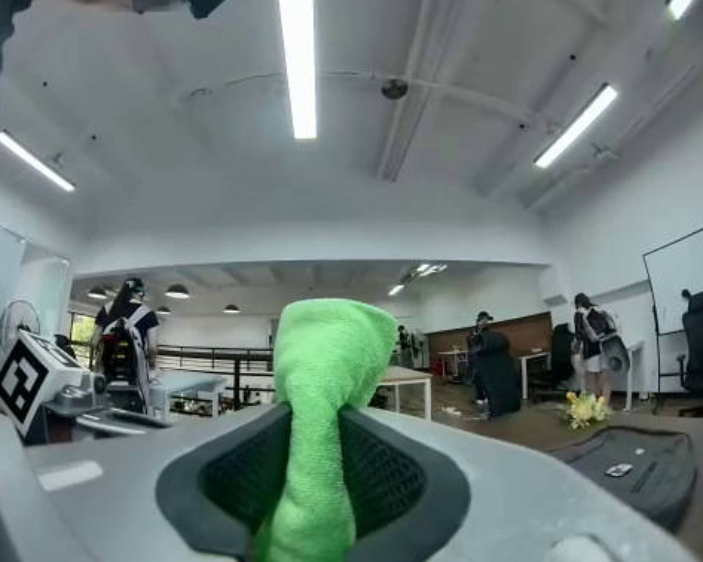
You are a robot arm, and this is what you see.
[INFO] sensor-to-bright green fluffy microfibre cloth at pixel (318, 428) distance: 0.3 ft
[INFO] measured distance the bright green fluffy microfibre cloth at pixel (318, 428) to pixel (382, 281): 18.3 ft
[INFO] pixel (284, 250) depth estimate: 8.5 ft
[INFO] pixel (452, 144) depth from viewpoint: 8.5 ft
